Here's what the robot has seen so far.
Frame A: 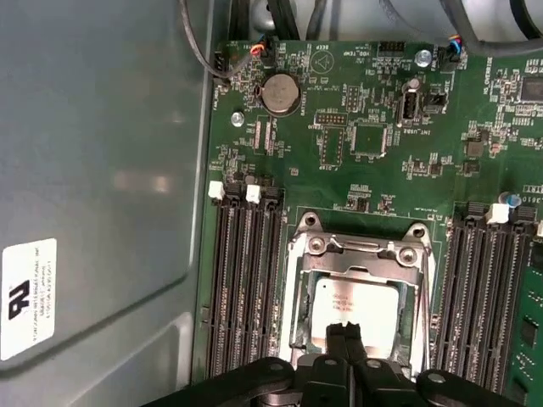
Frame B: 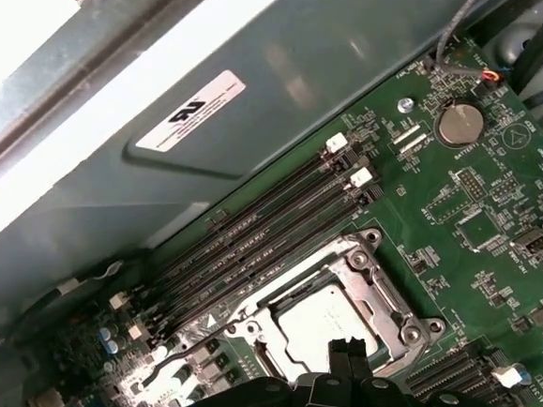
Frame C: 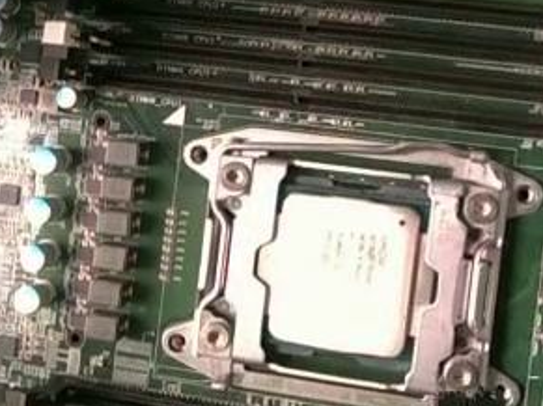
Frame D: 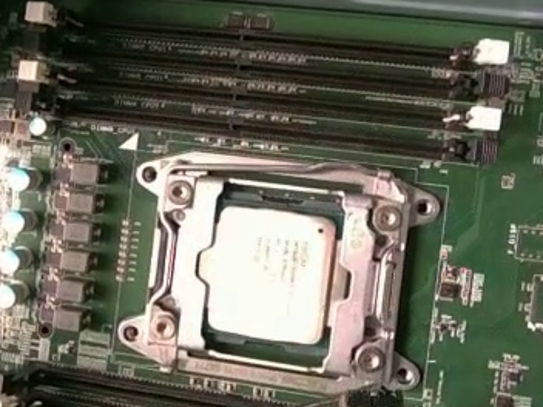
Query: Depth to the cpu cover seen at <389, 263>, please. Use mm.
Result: 198
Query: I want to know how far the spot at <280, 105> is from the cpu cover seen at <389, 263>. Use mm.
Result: 63
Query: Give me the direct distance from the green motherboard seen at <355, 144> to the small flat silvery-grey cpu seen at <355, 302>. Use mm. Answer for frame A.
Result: 82
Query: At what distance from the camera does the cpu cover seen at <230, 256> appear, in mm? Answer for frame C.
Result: 215
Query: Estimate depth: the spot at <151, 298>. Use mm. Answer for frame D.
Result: 208
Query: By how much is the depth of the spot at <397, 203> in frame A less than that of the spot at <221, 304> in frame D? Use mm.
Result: 31
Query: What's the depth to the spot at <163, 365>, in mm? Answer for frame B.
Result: 218
